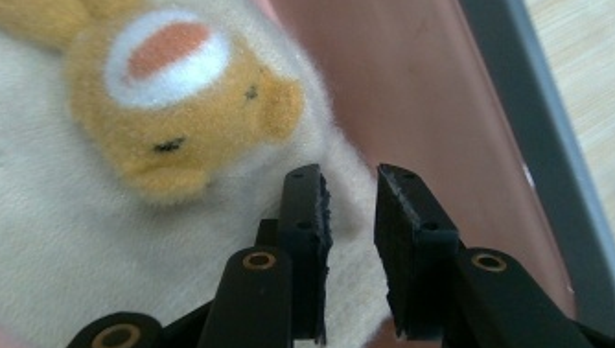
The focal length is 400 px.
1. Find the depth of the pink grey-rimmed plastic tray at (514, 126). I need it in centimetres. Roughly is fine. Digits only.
9
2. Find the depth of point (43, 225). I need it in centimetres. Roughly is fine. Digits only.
8
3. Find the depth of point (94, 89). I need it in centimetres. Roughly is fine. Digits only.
8
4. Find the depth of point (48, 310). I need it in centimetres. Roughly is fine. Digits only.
7
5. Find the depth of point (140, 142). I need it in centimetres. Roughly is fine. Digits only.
8
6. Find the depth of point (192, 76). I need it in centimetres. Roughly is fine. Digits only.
7
